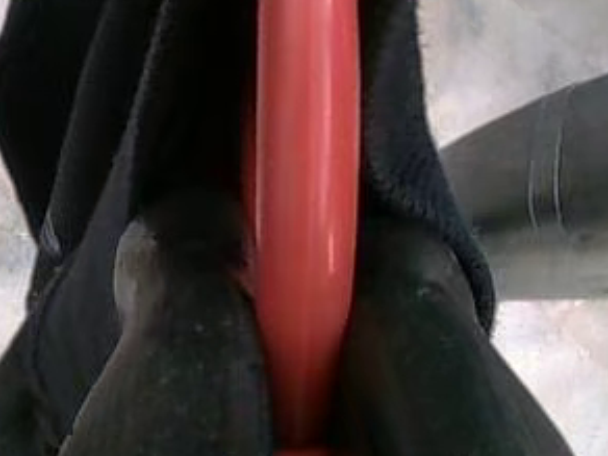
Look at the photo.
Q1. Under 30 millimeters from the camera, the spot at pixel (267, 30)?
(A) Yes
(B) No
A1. B

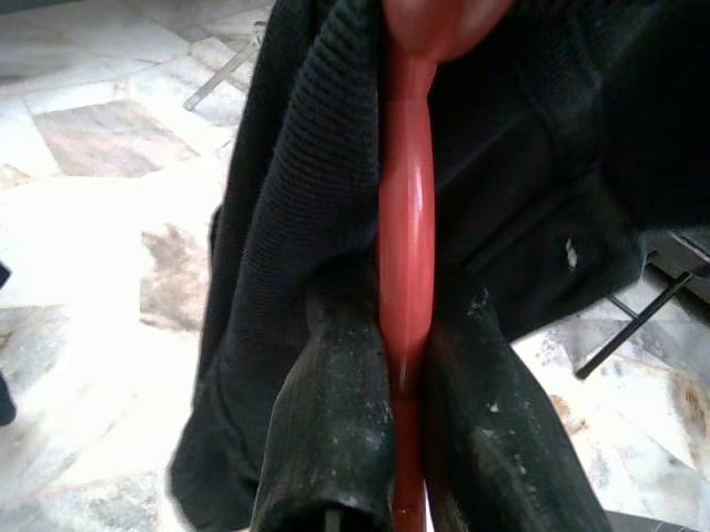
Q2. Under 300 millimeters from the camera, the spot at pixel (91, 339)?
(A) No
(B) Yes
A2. A

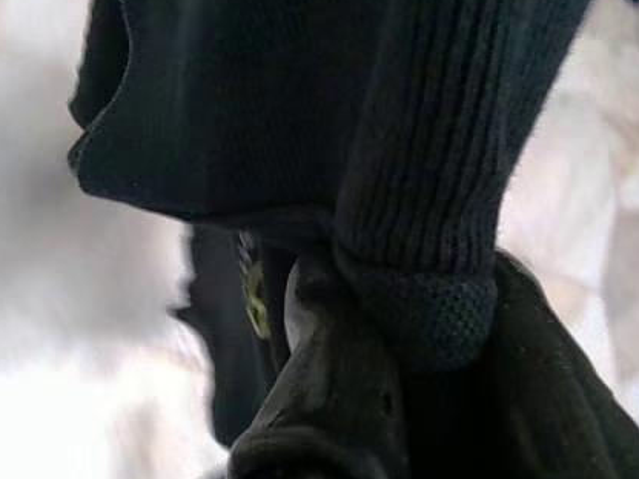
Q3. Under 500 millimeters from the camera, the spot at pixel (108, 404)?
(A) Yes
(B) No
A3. B

